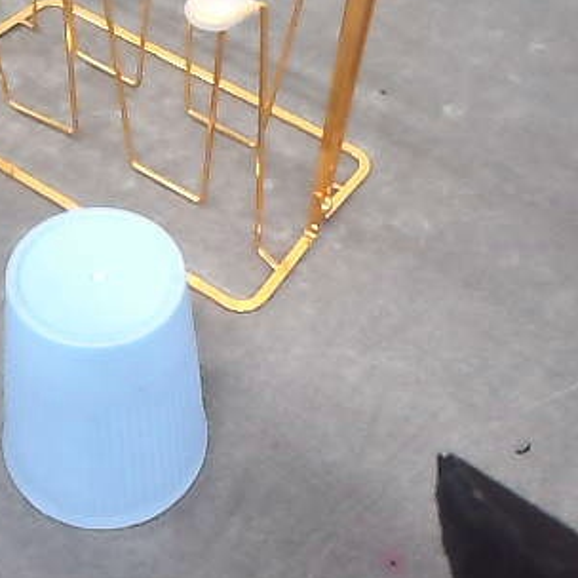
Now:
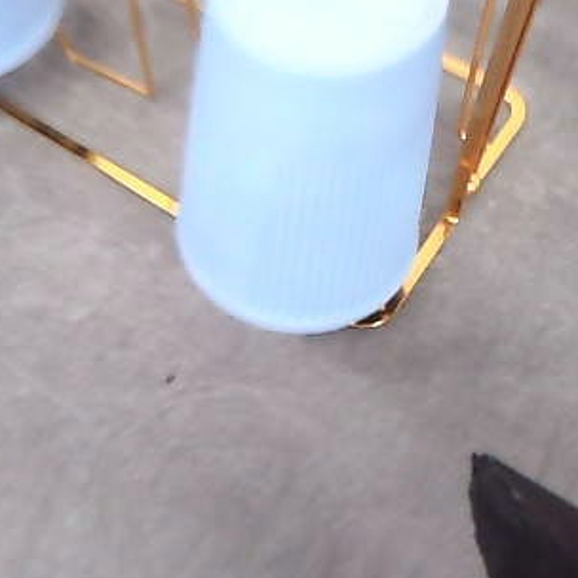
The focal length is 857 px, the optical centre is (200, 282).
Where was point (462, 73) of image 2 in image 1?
[317, 132]
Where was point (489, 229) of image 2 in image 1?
[340, 246]
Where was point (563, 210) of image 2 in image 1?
[396, 235]
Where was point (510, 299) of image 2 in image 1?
[354, 296]
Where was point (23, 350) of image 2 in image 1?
out of view
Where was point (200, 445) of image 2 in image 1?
hidden
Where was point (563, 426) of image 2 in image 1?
[391, 387]
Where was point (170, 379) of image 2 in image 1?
hidden
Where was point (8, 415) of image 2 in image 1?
out of view
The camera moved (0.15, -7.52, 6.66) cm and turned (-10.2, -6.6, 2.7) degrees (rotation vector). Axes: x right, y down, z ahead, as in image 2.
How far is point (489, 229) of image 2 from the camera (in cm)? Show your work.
Match in image 1: (340, 246)
Lens distortion: small
Corrected for the turn = (340, 246) rotated by (10.2, 6.6, -2.7) degrees = (443, 78)
Parallax in y = 78 - 229 = -151 px
Pixels from centre = 78 - 282 = -204 px
Depth = (focal length × move down - pixels from centre × move ahead) / parallax = (857 × (-7.52) - (-204) × 6.66) / (-151) = (-6444.64 - (-1358.64)) / (-151) = -5086 / (-151) = 33.7 cm
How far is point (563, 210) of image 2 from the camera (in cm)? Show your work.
Match in image 1: (396, 235)
Lens distortion: small
Corrected for the turn = (396, 235) rotated by (10.2, 6.6, -2.7) degrees = (504, 62)
Parallax in y = 62 - 210 = -148 px
Pixels from centre = 62 - 282 = -220 px
Depth = (focal length × move down - pixels from centre × move ahead) / parallax = (857 × (-7.52) - (-220) × 6.66) / (-148) = (-6444.64 - (-1465.2)) / (-148) = -4979.44 / (-148) = 33.6 cm
